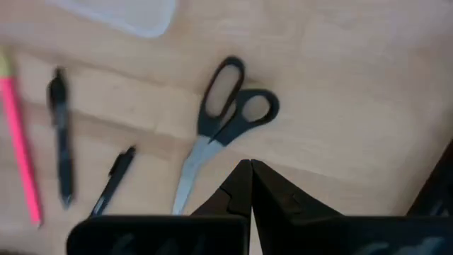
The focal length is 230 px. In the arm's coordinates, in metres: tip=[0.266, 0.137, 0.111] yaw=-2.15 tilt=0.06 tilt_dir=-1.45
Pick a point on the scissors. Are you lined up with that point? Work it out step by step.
Scissors: pixel (217, 134)
Where the gripper would land: (233, 111)
Error right in the image ≈ -0.015 m
Error up in the image ≈ -0.022 m
Image right, in the arm's axes = (cos(yaw), sin(yaw)) = (cos(-2.15), sin(-2.15)) = (-0.547, -0.837)
Image up, in the arm's axes = (-sin(yaw), cos(yaw)) = (0.837, -0.547)
Move = error right · image right + error up · image up = -0.015 · (-0.547, -0.837) + (-0.022) · (0.837, -0.547) = (-0.010, 0.025) m
Goal = tip + move = (0.266, 0.137) + (-0.010, 0.025) = (0.256, 0.162) m
Distance to move = √((-0.010)² + 0.025²) = 0.027 m
Lined up (within 0.02 m)? 0.027 ≥ 0.02, so no
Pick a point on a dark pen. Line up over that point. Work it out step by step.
Dark pen: pixel (57, 88)
Where the gripper would land: (233, 111)
Error right in the image ≈ -0.157 m
Error up in the image ≈ 0.022 m
Image right, in the arm's axes = (cos(yaw), sin(yaw)) = (cos(-2.15), sin(-2.15)) = (-0.547, -0.837)
Image up, in the arm's axes = (-sin(yaw), cos(yaw)) = (0.837, -0.547)
Move = error right · image right + error up · image up = -0.157 · (-0.547, -0.837) + 0.022 · (0.837, -0.547) = (0.104, 0.119) m
Goal = tip + move = (0.266, 0.137) + (0.104, 0.119) = (0.370, 0.256) m
Distance to move = √(0.104² + 0.119²) = 0.158 m
Already lined up (within 0.02 m)? 0.158 ≥ 0.02, so no
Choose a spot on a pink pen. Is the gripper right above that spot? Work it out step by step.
Pink pen: pixel (7, 78)
Where the gripper would land: (233, 111)
Error right in the image ≈ -0.198 m
Error up in the image ≈ 0.031 m
Image right, in the arm's axes = (cos(yaw), sin(yaw)) = (cos(-2.15), sin(-2.15)) = (-0.547, -0.837)
Image up, in the arm's axes = (-sin(yaw), cos(yaw)) = (0.837, -0.547)
Move = error right · image right + error up · image up = -0.198 · (-0.547, -0.837) + 0.031 · (0.837, -0.547) = (0.134, 0.149) m
Goal = tip + move = (0.266, 0.137) + (0.134, 0.149) = (0.400, 0.286) m
Distance to move = √(0.134² + 0.149²) = 0.200 m
Lined up (within 0.02 m)? 0.200 ≥ 0.02, so no
